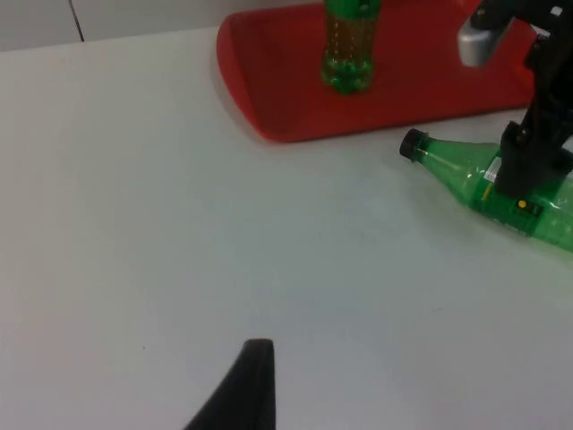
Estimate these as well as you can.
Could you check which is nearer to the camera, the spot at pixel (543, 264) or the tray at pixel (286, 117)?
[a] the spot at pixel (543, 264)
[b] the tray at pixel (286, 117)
a
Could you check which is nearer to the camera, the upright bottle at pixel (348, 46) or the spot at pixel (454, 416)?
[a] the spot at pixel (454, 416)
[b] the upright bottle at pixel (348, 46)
a
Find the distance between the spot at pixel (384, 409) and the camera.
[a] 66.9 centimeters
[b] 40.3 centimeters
b
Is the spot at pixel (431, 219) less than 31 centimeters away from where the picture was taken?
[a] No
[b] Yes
a
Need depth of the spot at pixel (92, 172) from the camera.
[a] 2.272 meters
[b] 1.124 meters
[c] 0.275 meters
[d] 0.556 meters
d
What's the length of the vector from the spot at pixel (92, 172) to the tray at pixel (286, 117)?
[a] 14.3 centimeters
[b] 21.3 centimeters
b
